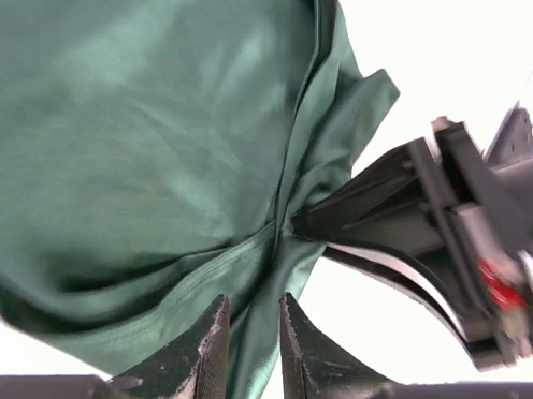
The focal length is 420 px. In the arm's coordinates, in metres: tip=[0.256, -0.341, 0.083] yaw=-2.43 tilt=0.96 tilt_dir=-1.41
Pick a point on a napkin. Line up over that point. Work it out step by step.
Napkin: at (141, 126)
Where the gripper would land: (164, 272)
Offset right in the image ≈ -0.007 m
Offset up in the image ≈ 0.071 m
Image right, in the arm's axes = (cos(yaw), sin(yaw)) = (cos(-2.43), sin(-2.43)) = (-0.757, -0.653)
Image up, in the arm's axes = (-sin(yaw), cos(yaw)) = (0.653, -0.757)
Move = offset right × image right + offset up × image up = -0.007 × (-0.757, -0.653) + 0.071 × (0.653, -0.757) = (0.052, -0.049) m
Target = tip + move = (0.256, -0.341) + (0.052, -0.049) = (0.308, -0.390) m
Length of the move = √(0.052² + (-0.049)²) = 0.071 m
Lined up before moving (within 0.02 m)? 0.071 ≥ 0.02, so no
